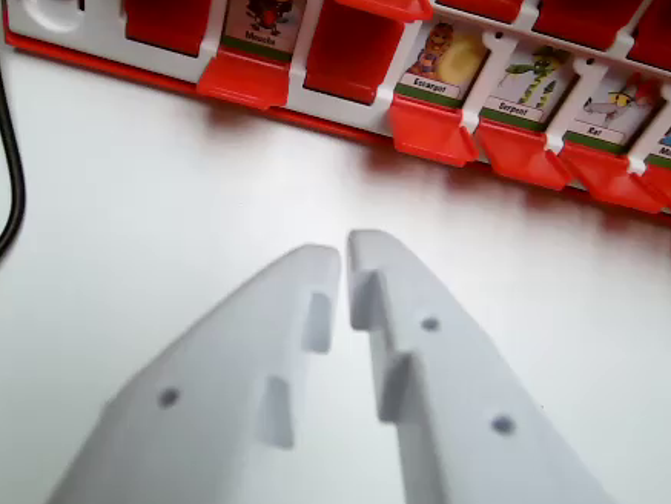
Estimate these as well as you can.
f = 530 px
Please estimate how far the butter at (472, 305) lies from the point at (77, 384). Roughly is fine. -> butter not visible
Where in the image can you see a game board? -> (300, 106)
